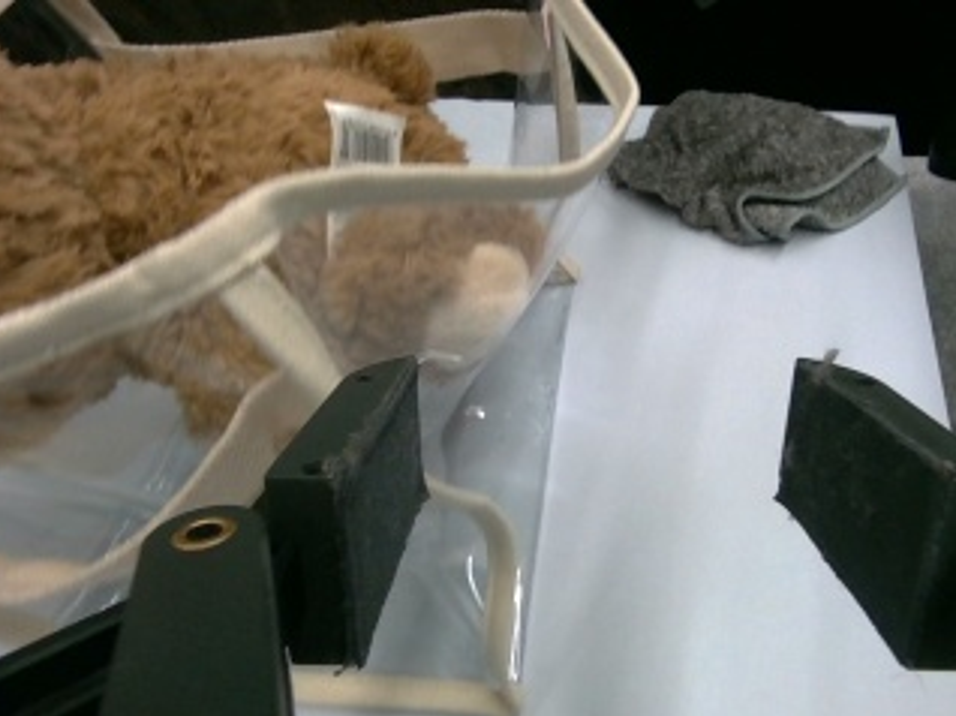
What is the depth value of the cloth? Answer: approx. 41.9 centimeters
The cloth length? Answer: approx. 15.9 centimeters
